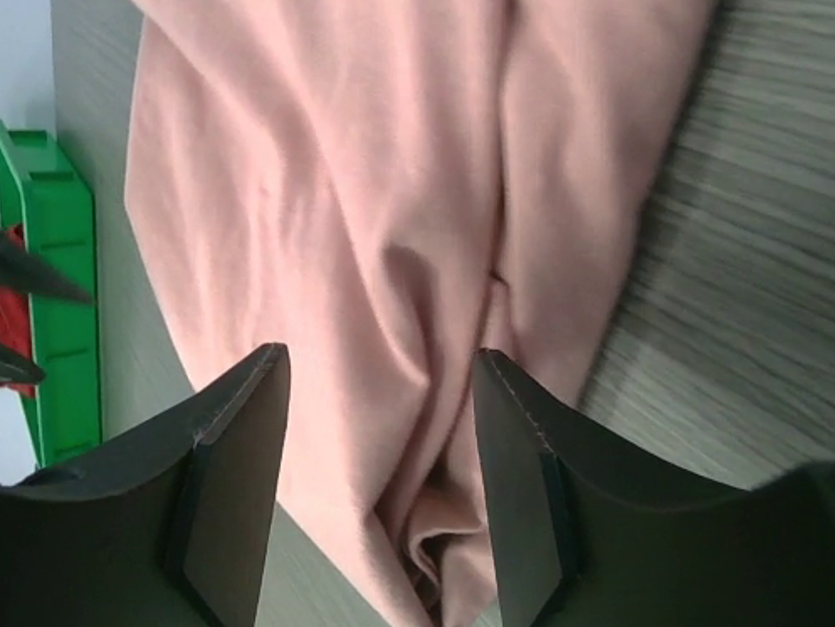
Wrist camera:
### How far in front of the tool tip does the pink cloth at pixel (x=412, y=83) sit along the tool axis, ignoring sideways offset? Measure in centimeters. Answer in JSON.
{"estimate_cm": 5.6}

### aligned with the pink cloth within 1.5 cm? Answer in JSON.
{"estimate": false}

